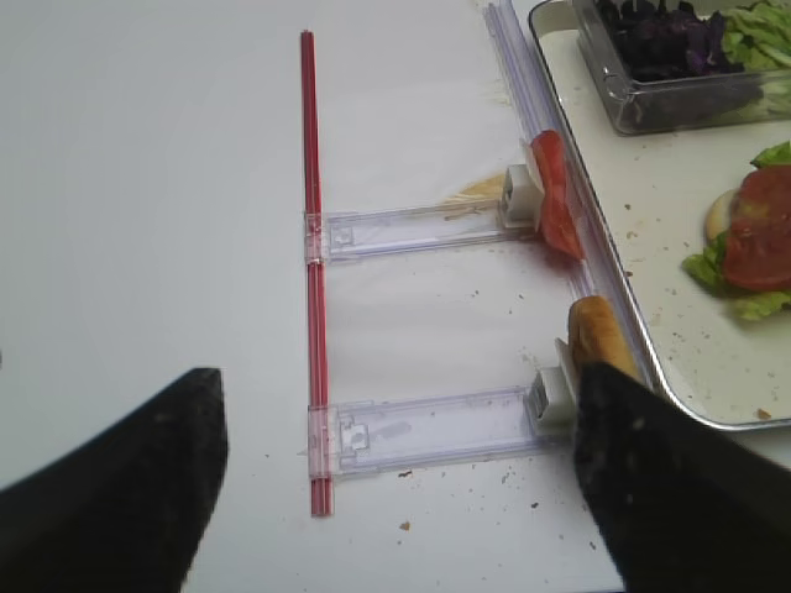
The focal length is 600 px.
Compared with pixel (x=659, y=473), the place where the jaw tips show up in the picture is higher.
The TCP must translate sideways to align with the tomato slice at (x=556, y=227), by 9.7 cm to the right.
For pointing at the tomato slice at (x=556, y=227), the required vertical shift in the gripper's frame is down.
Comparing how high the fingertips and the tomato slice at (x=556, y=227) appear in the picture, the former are lower.
